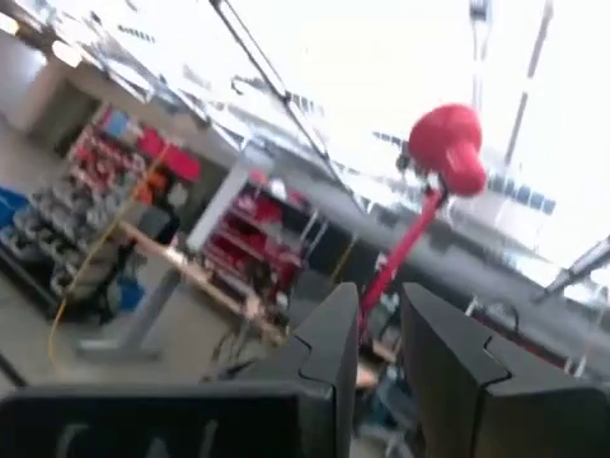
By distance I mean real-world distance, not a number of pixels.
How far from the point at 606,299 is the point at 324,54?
412.9cm

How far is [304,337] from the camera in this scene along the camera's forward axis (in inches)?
2.91

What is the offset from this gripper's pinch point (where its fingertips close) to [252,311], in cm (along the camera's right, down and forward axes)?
(-32.8, 46.9, 238.3)

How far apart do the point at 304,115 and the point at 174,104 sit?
6.621 feet

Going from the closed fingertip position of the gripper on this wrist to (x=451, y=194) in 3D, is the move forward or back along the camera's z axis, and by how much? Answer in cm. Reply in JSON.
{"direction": "forward", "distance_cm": 51.0}

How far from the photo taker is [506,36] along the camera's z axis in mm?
2269

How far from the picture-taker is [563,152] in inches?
110.75

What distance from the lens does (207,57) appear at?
448.1 cm

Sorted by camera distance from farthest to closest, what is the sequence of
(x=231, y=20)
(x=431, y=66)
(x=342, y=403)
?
(x=231, y=20)
(x=431, y=66)
(x=342, y=403)

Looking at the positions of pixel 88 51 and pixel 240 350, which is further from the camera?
pixel 88 51

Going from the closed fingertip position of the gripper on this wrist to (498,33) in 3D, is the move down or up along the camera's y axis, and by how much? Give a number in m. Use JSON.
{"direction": "up", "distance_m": 1.152}

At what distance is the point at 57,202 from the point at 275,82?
216.6cm

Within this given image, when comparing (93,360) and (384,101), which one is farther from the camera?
(384,101)

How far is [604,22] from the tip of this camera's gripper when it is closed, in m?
2.42

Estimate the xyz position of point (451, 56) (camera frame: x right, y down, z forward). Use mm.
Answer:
(979, -1148, 2661)

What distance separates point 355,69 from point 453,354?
3.64 m

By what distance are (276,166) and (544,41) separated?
152.16 inches

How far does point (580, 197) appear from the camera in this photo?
3.16 meters

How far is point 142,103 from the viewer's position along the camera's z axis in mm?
5629

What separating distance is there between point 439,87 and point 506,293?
2.91 m

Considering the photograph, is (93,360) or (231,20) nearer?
(93,360)

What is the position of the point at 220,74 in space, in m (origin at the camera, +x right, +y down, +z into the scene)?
(-0.918, -1.701, 4.647)

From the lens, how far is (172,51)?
473.4cm

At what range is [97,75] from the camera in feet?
18.49

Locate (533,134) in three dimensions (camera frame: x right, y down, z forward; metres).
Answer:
(1.667, -0.693, 2.855)

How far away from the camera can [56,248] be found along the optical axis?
3.21 m

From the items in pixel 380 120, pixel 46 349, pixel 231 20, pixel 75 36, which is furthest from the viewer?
pixel 75 36
